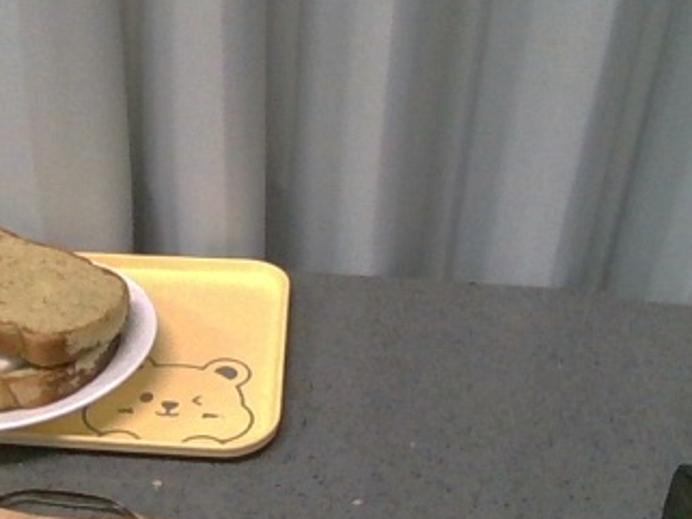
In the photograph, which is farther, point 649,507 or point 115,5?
point 115,5

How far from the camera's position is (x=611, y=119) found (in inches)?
26.50

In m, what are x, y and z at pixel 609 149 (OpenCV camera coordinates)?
(0.196, -0.083, 0.688)

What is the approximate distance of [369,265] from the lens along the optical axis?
0.725 m

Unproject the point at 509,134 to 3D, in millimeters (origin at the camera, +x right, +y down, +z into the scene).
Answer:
(123, -95, 686)

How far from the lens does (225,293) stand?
670 mm

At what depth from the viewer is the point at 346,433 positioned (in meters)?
0.531

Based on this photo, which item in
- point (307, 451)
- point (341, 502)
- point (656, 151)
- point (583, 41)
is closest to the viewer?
point (341, 502)

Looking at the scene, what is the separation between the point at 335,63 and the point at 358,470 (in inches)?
12.49

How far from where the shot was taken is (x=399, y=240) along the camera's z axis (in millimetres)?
731

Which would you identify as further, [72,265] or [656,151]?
[656,151]

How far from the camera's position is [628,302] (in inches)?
27.93

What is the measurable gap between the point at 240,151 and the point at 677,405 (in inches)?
14.12

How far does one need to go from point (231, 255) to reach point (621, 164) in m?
0.316

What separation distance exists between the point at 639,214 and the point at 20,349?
501 mm

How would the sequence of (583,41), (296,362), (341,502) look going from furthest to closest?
(583,41) > (296,362) > (341,502)

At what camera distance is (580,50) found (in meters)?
0.638

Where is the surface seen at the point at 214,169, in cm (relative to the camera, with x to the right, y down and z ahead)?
(-10.5, -7.2, 67.7)

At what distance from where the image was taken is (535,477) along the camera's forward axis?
510 mm

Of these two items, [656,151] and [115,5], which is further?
[656,151]

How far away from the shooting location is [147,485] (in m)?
0.476

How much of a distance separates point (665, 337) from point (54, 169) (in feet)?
1.575

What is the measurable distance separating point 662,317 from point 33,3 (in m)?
0.524
